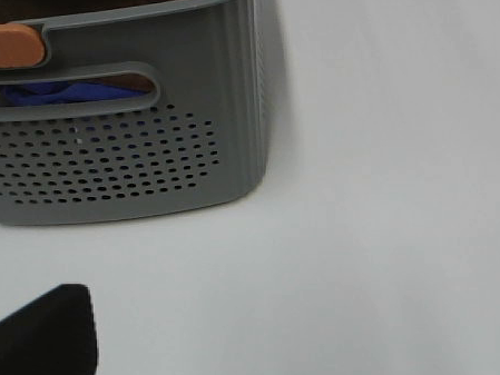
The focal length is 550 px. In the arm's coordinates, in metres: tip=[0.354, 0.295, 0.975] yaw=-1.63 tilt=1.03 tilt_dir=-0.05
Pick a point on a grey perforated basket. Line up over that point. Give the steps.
Grey perforated basket: at (118, 157)
Going straight down, the gripper lands: below the picture
Error right in the picture ≈ -0.131 m
Error up in the picture ≈ 0.192 m
Picture right, in the arm's axes = (cos(yaw), sin(yaw)) = (cos(-1.63), sin(-1.63)) = (-0.059, -0.998)
Picture up, in the arm's axes = (-sin(yaw), cos(yaw)) = (0.998, -0.059)
Move = error right · picture right + error up · picture up = -0.131 · (-0.059, -0.998) + 0.192 · (0.998, -0.059) = (0.199, 0.119) m
New position = tip + move = (0.354, 0.295) + (0.199, 0.119) = (0.553, 0.414) m
Distance to move = √(0.199² + 0.119²) = 0.232 m
Already lined up (within 0.02 m)? 0.232 ≥ 0.02, so no
